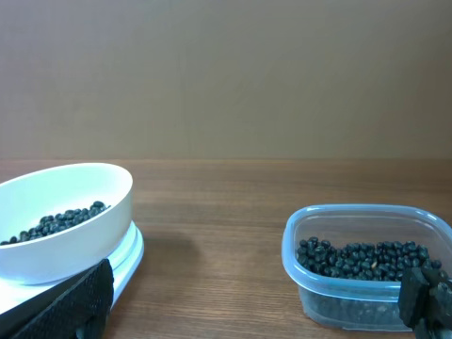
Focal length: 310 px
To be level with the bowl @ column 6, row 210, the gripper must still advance 221 mm.
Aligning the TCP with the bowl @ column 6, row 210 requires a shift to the left.
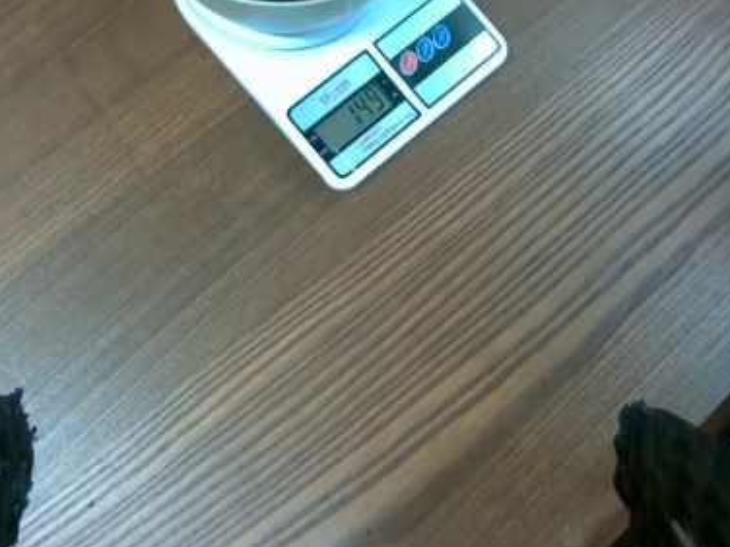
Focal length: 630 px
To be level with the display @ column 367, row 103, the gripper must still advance 314 mm.
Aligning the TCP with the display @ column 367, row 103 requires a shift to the right.
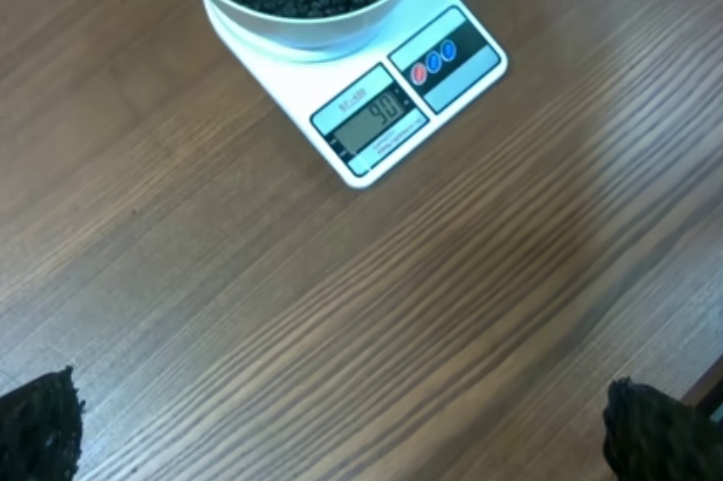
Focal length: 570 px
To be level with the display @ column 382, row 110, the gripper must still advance 314 mm.
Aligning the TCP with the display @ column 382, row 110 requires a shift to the right.
